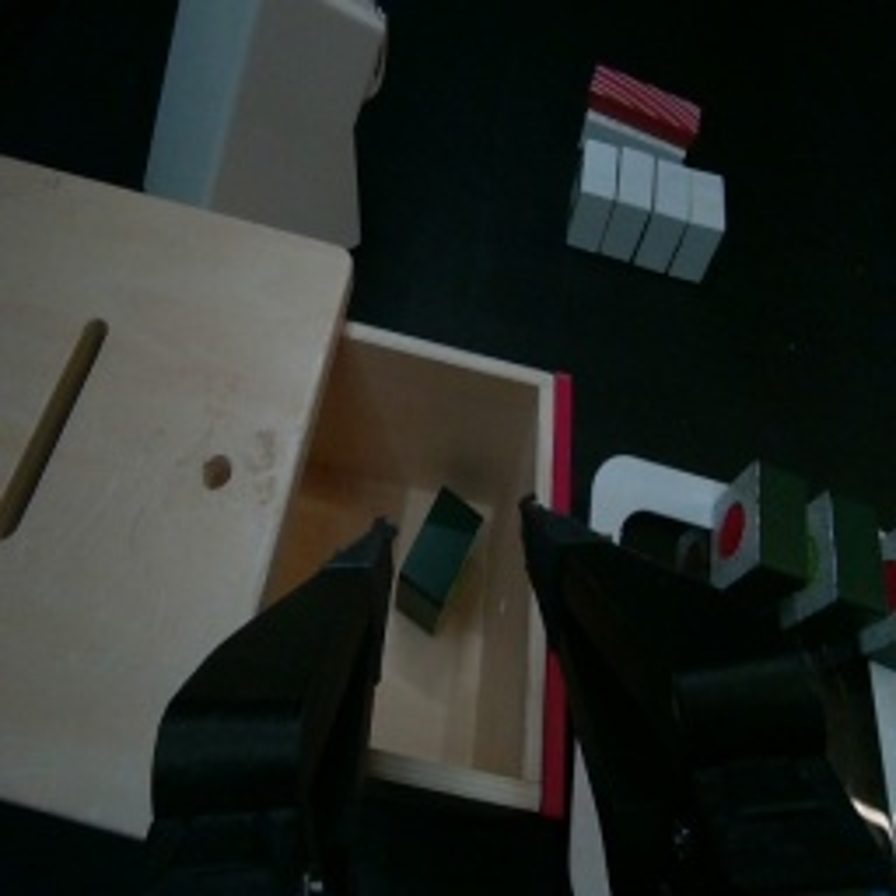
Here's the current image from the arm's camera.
In relation to the pale wooden box at <176, 386>, is the white flat rounded toy slab at <635, 491> right or left in the image? -> Right.
Relative to the pale wooden box at <176, 386>, is the darker green block at <435, 561> up or down in the image? -> Down.
With the gripper fingers opening to 1 cm, is the darker green block at <435, 561> narrow enough to fit between them? -> No.
The white flat rounded toy slab at <635, 491> stays put; if you carried the darker green block at <435, 561> there, would you move it right or left across the image? -> Right.
